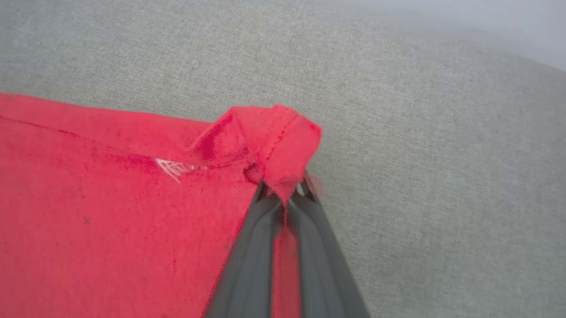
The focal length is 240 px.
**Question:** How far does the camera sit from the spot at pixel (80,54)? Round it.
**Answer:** 21 cm or so.

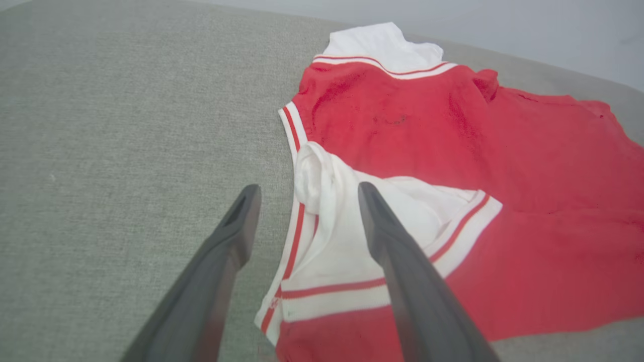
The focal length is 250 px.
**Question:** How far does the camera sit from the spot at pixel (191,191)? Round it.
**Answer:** 16 cm or so.

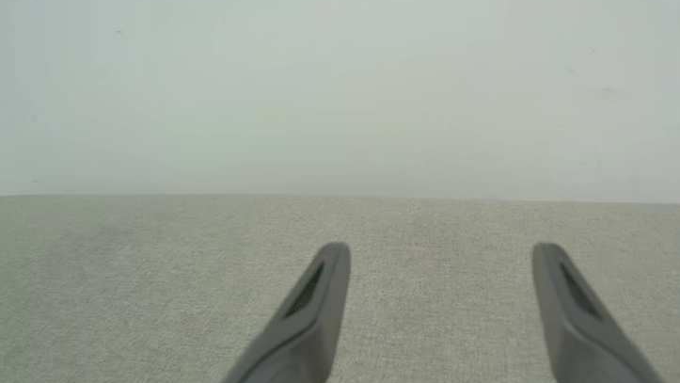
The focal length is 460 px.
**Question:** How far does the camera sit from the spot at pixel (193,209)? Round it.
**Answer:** 54 cm or so.

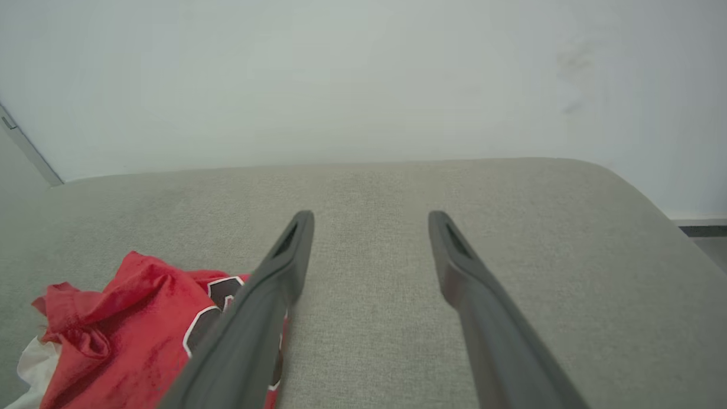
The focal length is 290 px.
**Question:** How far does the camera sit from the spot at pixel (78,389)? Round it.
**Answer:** 20 cm or so.

